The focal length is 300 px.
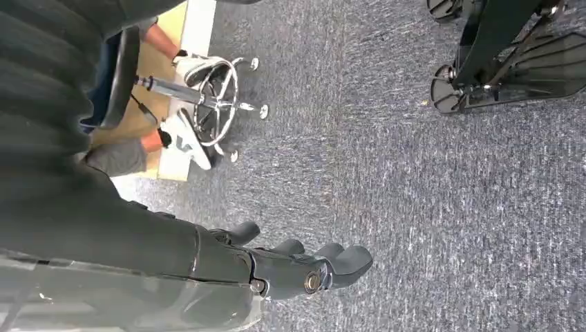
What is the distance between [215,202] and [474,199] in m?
0.886

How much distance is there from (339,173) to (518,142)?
0.363m

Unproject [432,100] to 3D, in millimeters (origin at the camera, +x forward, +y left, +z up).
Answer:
(587, -275, 133)

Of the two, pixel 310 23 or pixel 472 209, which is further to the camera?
pixel 310 23

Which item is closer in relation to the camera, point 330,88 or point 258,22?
point 330,88

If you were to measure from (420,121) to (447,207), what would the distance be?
0.178m

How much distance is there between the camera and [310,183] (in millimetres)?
802

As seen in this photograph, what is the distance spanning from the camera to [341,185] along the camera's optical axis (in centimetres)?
72.8

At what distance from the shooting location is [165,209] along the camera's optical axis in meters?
1.509

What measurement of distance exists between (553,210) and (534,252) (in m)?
0.069

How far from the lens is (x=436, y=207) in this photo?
0.561m

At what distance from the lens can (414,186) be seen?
59.6cm

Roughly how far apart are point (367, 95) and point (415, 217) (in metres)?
0.299

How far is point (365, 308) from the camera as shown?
0.644 m

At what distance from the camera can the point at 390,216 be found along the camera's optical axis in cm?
62.6

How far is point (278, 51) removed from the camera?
968 mm

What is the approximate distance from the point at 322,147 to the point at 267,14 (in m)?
0.563

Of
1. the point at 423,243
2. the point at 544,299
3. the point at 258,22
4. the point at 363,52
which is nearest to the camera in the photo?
the point at 544,299

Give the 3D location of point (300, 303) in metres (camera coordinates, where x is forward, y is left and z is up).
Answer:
(0.784, -0.018, -0.355)

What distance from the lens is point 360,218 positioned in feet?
2.228

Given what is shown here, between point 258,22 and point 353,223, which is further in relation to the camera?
point 258,22

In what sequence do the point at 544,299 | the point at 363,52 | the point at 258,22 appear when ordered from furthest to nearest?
1. the point at 258,22
2. the point at 363,52
3. the point at 544,299

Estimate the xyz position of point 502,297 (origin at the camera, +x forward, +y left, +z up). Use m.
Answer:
(0.471, -0.333, -0.206)
